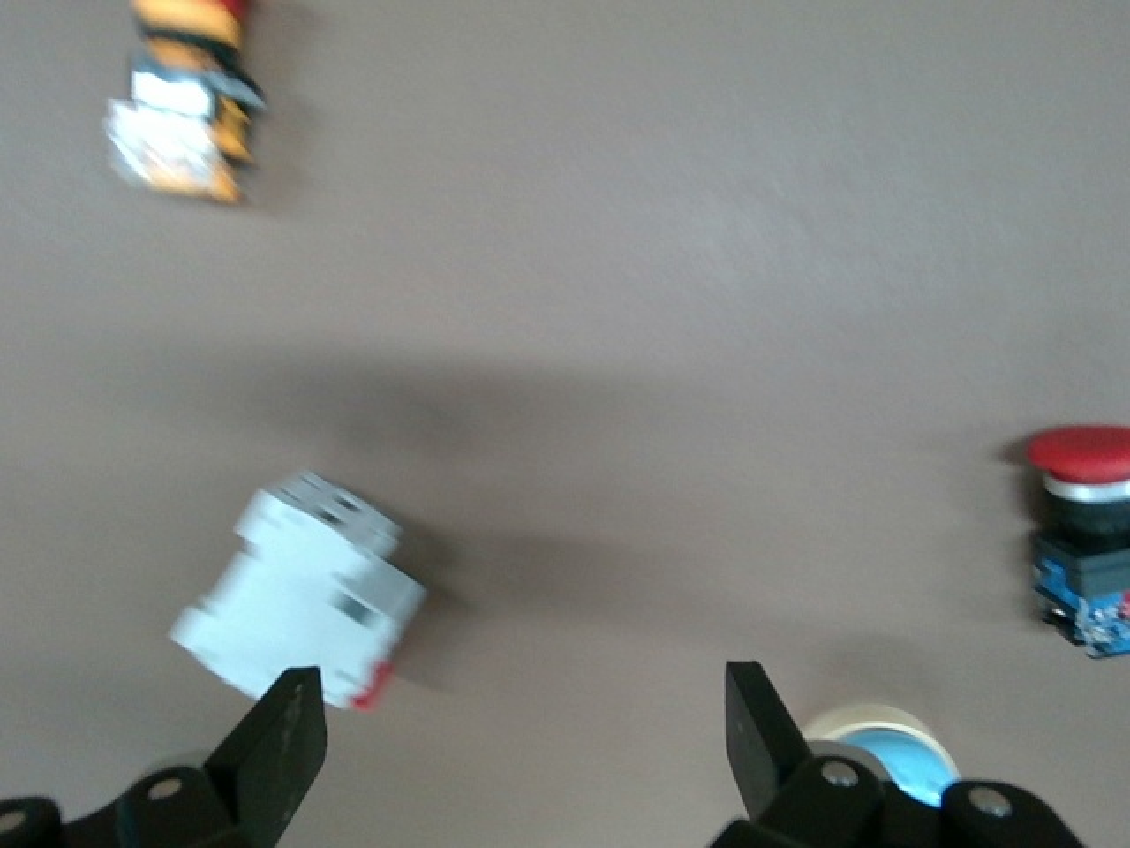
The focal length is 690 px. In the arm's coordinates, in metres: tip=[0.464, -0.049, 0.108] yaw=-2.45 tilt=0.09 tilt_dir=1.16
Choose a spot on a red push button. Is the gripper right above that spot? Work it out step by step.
Red push button: at (1081, 527)
Spot straight below the gripper: (562, 529)
Error right in the picture: about 0.187 m
Error up in the picture: about 0.011 m
Picture right, in the arm's axes = (cos(yaw), sin(yaw)) = (cos(-2.45), sin(-2.45)) = (-0.770, -0.638)
Picture up, in the arm's axes = (-sin(yaw), cos(yaw)) = (0.638, -0.770)
Move = error right * picture right + error up * picture up = 0.187 * (-0.770, -0.638) + 0.011 * (0.638, -0.770) = (-0.137, -0.128) m
New position = tip + move = (0.464, -0.049) + (-0.137, -0.128) = (0.327, -0.177) m
Length of the move = sqrt((-0.137)^2 + (-0.128)^2) = 0.187 m
Lined up (within 0.02 m)? 0.187 >= 0.02, so no
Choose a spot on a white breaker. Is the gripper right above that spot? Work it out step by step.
White breaker: at (301, 594)
Spot straight below the gripper: (562, 529)
Error right in the picture: about -0.094 m
Error up in the picture: about -0.015 m
Picture right, in the arm's axes = (cos(yaw), sin(yaw)) = (cos(-2.45), sin(-2.45)) = (-0.770, -0.638)
Picture up, in the arm's axes = (-sin(yaw), cos(yaw)) = (0.638, -0.770)
Move = error right * picture right + error up * picture up = -0.094 * (-0.770, -0.638) + (-0.015) * (0.638, -0.770) = (0.063, 0.072) m
New position = tip + move = (0.464, -0.049) + (0.063, 0.072) = (0.527, 0.023) m
Length of the move = sqrt(0.063^2 + 0.072^2) = 0.096 m
Lined up (within 0.02 m)? 0.096 >= 0.02, so no
